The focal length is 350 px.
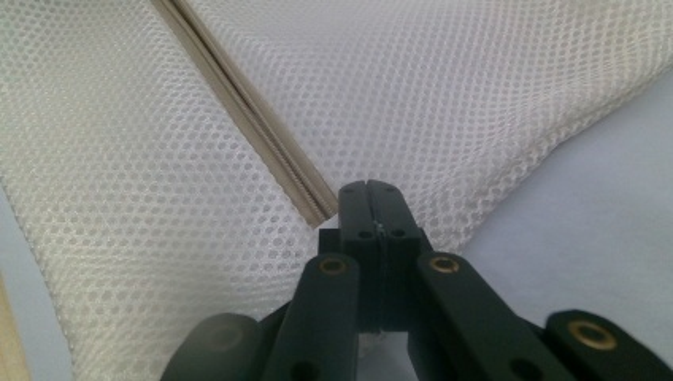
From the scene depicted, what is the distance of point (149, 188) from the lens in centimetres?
11.6

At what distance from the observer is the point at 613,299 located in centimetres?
10.1

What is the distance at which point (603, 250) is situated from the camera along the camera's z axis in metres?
0.111

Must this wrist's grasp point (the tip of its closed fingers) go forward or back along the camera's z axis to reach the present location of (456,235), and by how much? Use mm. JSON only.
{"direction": "back", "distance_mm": 24}

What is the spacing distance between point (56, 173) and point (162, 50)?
70mm

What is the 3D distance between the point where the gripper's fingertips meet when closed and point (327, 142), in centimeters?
3.5

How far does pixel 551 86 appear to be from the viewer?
14.4 centimetres

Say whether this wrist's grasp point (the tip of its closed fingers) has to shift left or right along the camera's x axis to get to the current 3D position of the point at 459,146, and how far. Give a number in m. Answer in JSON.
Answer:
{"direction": "right", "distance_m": 0.034}

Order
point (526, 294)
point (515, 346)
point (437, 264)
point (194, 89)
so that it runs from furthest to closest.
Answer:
point (194, 89)
point (526, 294)
point (437, 264)
point (515, 346)

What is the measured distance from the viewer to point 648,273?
0.103 m

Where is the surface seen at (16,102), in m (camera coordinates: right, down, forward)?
(-0.138, -0.038, 0.148)

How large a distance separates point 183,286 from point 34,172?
3.67 inches

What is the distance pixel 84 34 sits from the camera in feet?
0.538

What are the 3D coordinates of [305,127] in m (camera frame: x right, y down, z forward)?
(-0.012, -0.025, 0.138)

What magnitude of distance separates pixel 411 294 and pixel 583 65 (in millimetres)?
139

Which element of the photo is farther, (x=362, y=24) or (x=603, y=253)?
(x=362, y=24)

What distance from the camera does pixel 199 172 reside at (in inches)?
4.92

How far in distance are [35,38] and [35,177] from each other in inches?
3.09

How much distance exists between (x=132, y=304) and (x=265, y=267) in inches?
1.24

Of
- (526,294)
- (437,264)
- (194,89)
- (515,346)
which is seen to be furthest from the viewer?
(194,89)

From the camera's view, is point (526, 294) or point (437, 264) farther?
point (526, 294)

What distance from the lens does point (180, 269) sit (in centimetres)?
8.6

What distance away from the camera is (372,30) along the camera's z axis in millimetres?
162

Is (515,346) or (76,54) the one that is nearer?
(515,346)

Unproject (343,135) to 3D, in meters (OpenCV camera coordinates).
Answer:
(0.003, -0.021, 0.135)

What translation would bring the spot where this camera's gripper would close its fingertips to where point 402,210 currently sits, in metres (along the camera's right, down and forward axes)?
(0.008, -0.002, -0.027)

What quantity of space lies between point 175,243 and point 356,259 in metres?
0.049
